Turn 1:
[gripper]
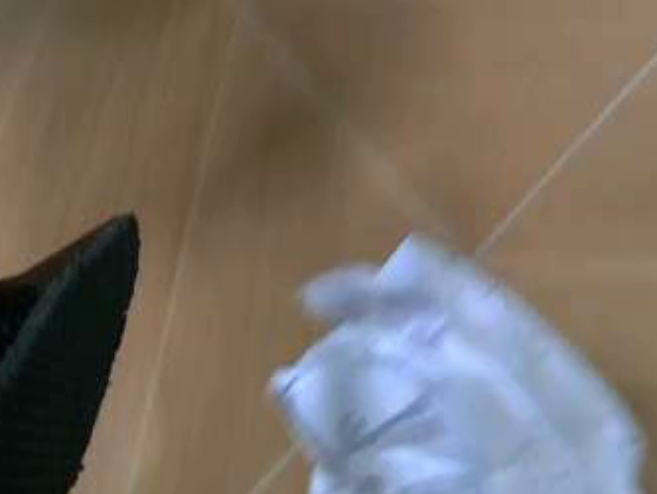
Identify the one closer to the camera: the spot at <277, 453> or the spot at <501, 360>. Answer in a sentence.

The spot at <501, 360> is nearer.

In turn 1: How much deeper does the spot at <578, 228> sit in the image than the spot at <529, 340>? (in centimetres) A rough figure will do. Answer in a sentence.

Depth difference is 7 centimetres.

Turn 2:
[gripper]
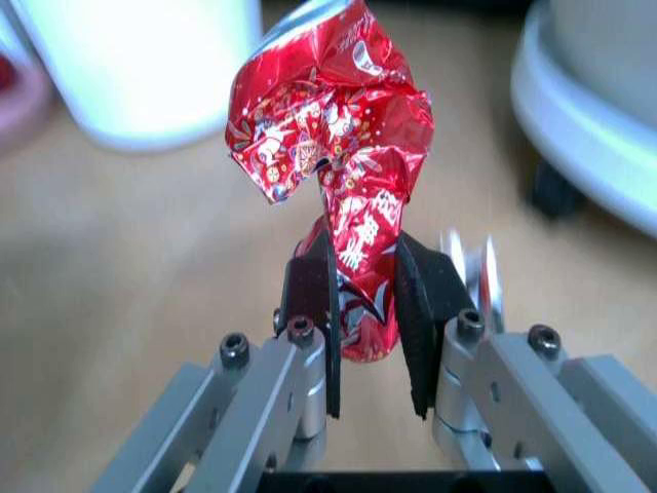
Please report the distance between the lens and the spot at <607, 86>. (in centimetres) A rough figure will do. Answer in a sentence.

It's roughly 30 centimetres from the lens.

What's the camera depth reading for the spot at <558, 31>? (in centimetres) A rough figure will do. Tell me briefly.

About 34 centimetres.

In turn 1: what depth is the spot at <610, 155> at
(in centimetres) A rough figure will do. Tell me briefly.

Looks like 32 centimetres.

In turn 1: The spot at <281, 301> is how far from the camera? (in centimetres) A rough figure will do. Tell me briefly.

Maybe 32 centimetres.

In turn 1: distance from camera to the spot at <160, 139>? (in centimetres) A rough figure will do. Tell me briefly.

Approximately 39 centimetres.

